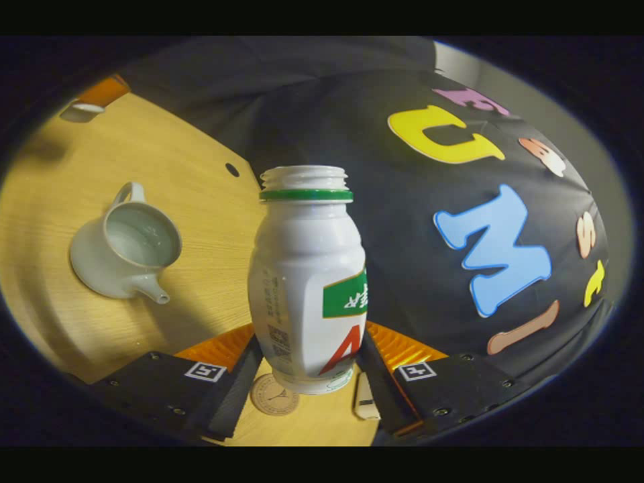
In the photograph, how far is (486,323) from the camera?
39.9 cm

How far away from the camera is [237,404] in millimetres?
65

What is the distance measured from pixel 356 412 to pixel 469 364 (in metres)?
0.358

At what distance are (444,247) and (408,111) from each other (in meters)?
0.487

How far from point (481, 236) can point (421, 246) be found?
167 mm

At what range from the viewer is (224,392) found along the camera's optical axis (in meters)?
0.056

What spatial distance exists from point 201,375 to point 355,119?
0.741 meters

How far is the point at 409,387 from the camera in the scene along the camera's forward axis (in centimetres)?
5.9

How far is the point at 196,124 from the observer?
1.432 ft

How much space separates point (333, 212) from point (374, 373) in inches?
3.47

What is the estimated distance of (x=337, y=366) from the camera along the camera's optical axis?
0.332 ft

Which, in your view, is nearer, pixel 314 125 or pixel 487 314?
pixel 487 314

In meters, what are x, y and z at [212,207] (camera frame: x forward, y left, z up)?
(0.299, 0.162, 0.062)

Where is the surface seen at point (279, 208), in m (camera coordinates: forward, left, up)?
(0.085, 0.016, 0.015)

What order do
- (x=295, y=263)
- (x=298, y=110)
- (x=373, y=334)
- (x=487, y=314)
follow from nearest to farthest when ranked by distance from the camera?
1. (x=295, y=263)
2. (x=373, y=334)
3. (x=487, y=314)
4. (x=298, y=110)

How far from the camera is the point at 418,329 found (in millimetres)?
429

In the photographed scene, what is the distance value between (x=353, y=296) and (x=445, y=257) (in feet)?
1.485

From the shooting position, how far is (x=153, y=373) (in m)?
0.050

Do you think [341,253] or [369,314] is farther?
[369,314]

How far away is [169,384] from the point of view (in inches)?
1.88

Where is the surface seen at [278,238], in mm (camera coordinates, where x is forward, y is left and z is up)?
(84, 17, 2)

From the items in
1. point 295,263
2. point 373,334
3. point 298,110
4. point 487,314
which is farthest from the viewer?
point 298,110

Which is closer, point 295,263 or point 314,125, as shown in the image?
point 295,263
